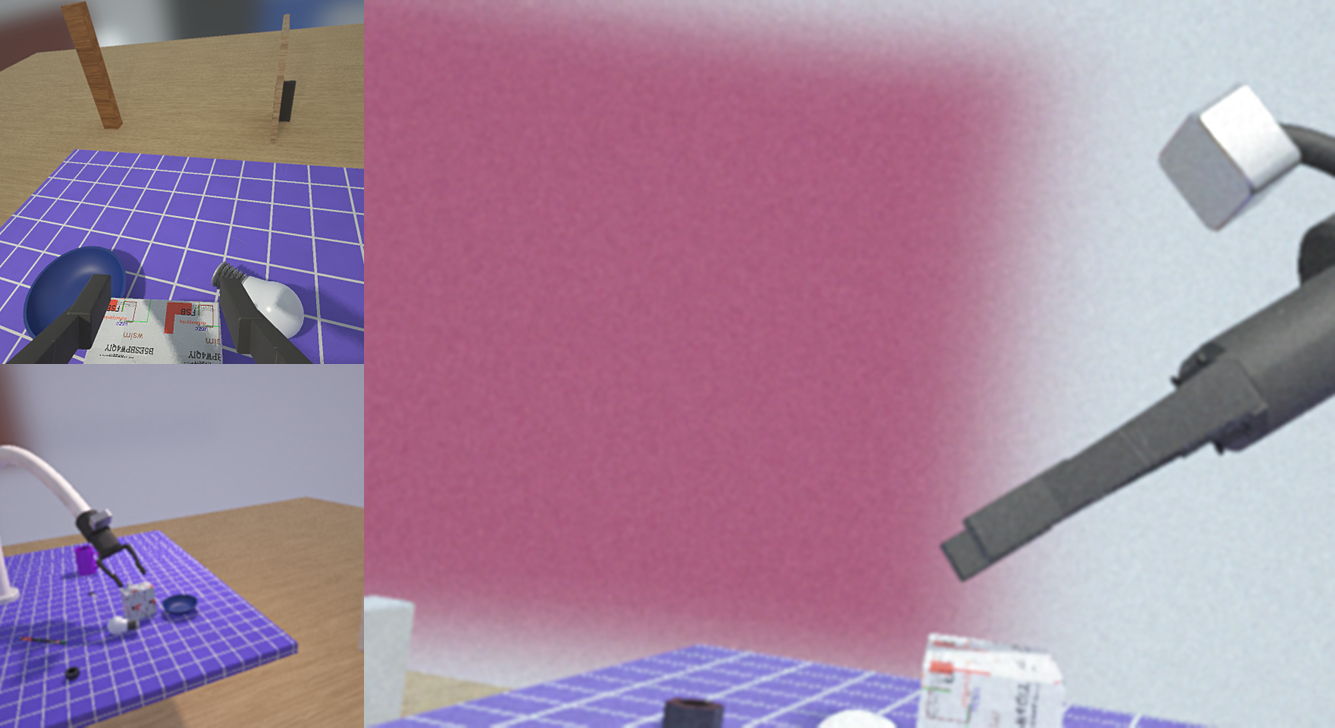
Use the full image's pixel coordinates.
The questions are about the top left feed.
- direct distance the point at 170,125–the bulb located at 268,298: 85.3 inches
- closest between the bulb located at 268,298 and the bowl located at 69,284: the bulb
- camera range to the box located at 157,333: 6.3 inches
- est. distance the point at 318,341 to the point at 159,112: 96.2 inches
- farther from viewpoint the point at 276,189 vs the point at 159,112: the point at 159,112
